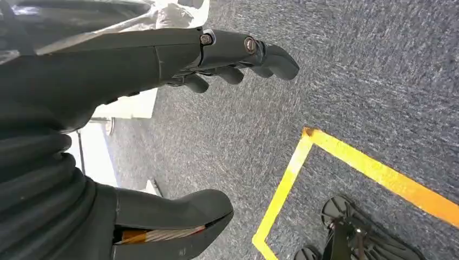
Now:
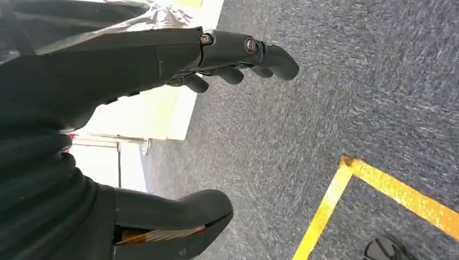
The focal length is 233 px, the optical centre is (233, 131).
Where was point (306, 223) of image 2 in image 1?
[272, 191]
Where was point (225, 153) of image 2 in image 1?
[194, 129]
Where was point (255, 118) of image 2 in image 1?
[222, 94]
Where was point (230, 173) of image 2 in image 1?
[200, 148]
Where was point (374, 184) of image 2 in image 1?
[331, 151]
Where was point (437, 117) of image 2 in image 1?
[383, 89]
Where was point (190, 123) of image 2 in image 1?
[156, 100]
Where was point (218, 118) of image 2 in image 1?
[185, 95]
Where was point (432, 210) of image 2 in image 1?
[376, 170]
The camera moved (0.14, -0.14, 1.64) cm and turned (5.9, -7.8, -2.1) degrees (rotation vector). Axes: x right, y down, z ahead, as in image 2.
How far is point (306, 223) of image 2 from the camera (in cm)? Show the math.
Match in image 1: (272, 191)
Lens distortion: small
With the camera's turn undone = (272, 191) rotated by (-5.9, 7.8, 2.1) degrees = (305, 222)
Parallax in x = 305 − 306 = -1 px, too small to triangulate
Depth by eye ≈ 71.9 cm
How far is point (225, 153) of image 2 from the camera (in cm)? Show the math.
Match in image 1: (194, 129)
Lens distortion: small
With the camera's turn undone = (194, 129) rotated by (-5.9, 7.8, 2.1) degrees = (226, 152)
Parallax in x = 226 − 225 = 1 px, too small to triangulate
Depth by eye ≈ 118.9 cm
